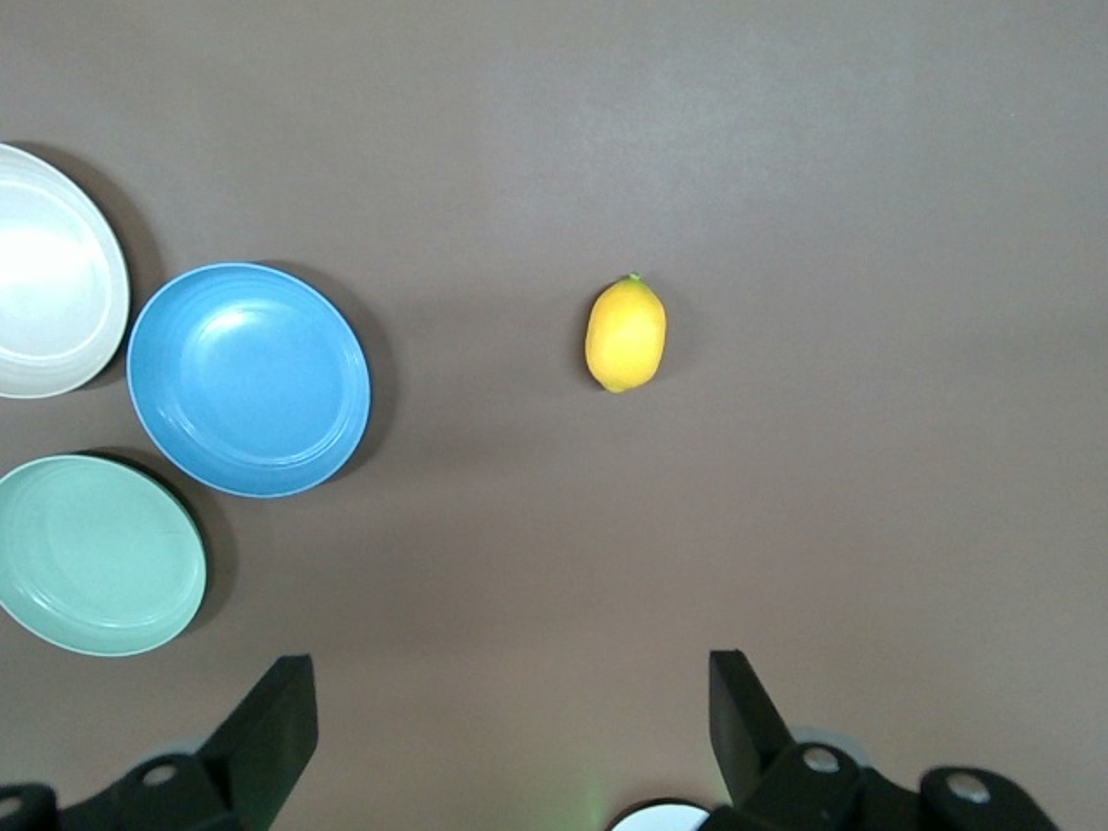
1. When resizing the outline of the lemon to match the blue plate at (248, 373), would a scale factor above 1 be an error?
no
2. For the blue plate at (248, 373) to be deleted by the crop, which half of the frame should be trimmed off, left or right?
left
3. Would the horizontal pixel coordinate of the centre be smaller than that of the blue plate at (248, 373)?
no
